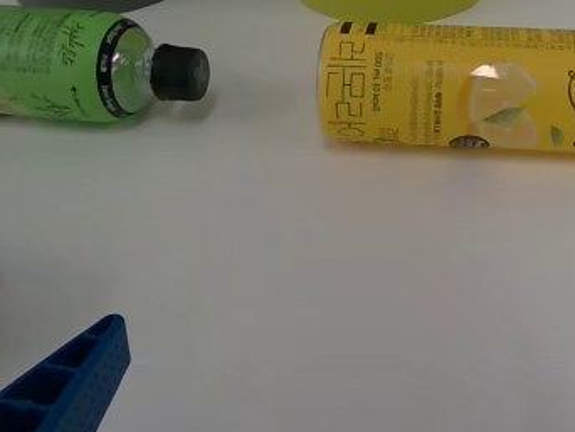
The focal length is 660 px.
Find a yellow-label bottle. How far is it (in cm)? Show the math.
Position in the image: (485, 88)
Opposite edges: (520, 149), (526, 30)
Size in pixels = √((526 − 520)² + (149 − 30)²) = 119 px
True size ≈ 6.1 cm
Distance = focal length × true size ÷ size in pixels = 660 × 6.1 ÷ 119 = 33.8 cm
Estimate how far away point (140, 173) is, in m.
0.354
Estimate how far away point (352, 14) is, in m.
0.480
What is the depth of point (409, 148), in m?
0.365
